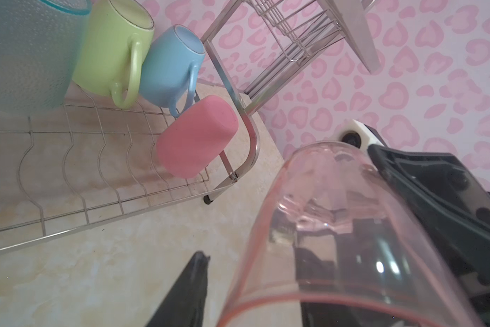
If the robot pushed the pale blue tumbler located at [21, 35] sideways toward the pink tumbler located at [196, 137], would it push to the right or left, as seen by the camera?

right

When shrinking the frame from the left edge only, which survives the crop longest, the green mug located at [113, 39] or the pink tumbler located at [196, 137]?

the pink tumbler

Suppose the picture is rotated 270 degrees counterclockwise. Is the pale blue tumbler located at [21, 35] then in the bottom or top half?

top

If a photographer sorted just the pale blue tumbler located at [21, 35] and the pink tumbler located at [196, 137] into near and far layers, would the pale blue tumbler located at [21, 35] go in the foreground or the background?

the foreground

To move the blue mug located at [171, 68] farther from the frame's centre, would a right or left pan of the camera help?

right

